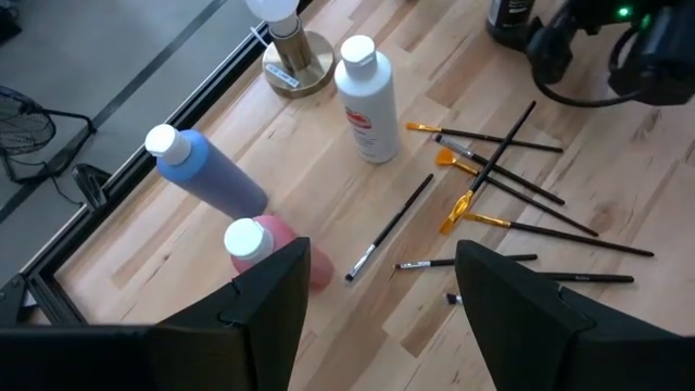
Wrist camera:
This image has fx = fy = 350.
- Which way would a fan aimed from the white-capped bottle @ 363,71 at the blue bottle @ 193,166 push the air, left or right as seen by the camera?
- left
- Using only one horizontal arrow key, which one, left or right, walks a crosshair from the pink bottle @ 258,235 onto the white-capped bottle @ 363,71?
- right
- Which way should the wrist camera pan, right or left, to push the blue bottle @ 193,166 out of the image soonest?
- right
